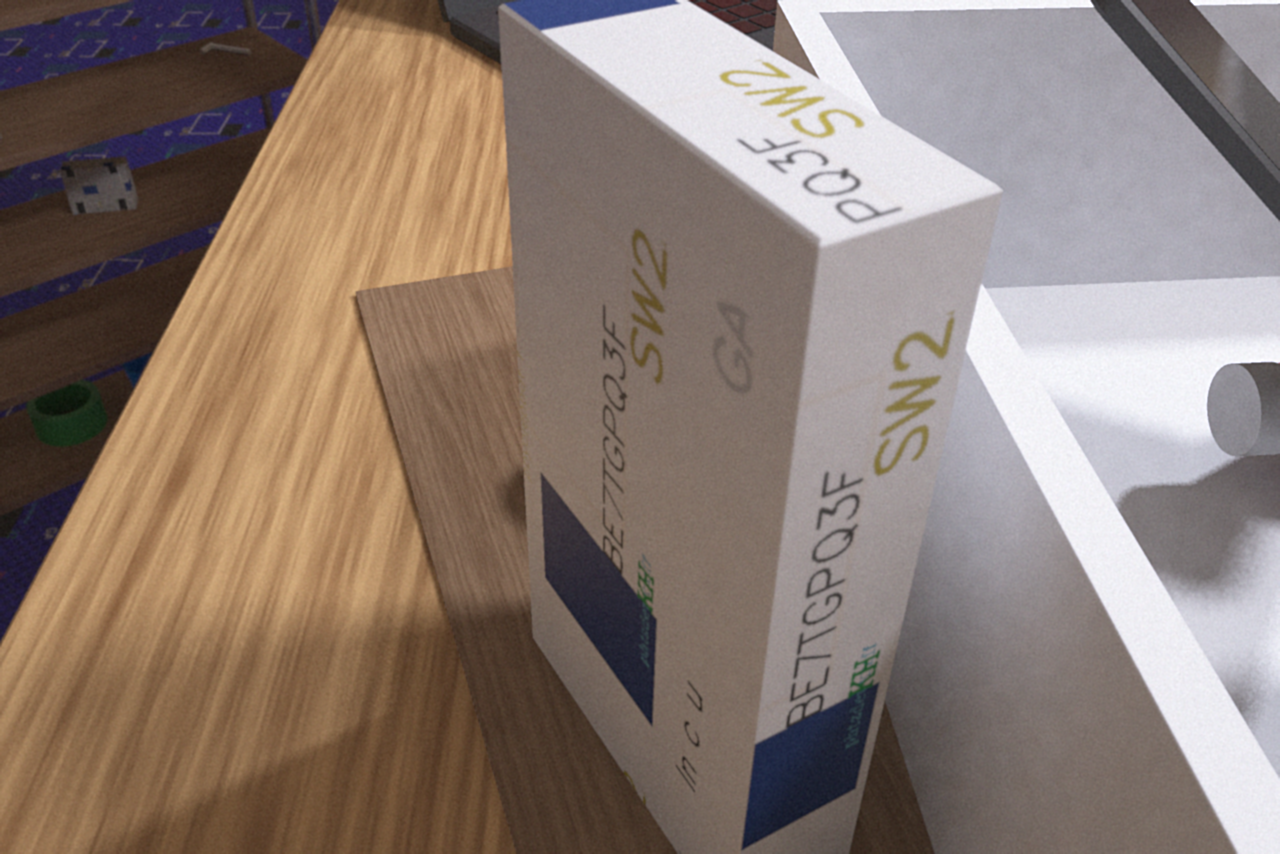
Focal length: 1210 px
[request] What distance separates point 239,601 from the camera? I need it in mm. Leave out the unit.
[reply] 364
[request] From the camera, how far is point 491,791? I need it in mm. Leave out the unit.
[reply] 315
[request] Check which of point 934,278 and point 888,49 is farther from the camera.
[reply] point 888,49
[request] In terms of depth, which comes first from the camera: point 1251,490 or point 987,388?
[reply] point 987,388
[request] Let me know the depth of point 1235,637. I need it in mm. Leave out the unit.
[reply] 354
